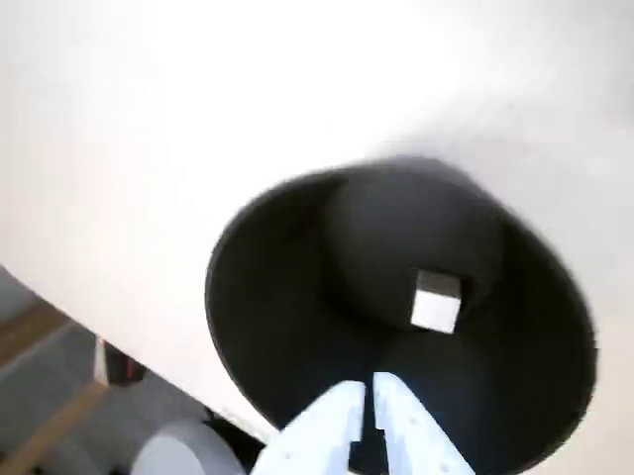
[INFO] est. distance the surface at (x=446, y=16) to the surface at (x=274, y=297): 6.3 inches
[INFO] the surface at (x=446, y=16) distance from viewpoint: 6.2 inches
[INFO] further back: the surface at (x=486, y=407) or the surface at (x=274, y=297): the surface at (x=274, y=297)
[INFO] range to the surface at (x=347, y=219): 8.4 inches
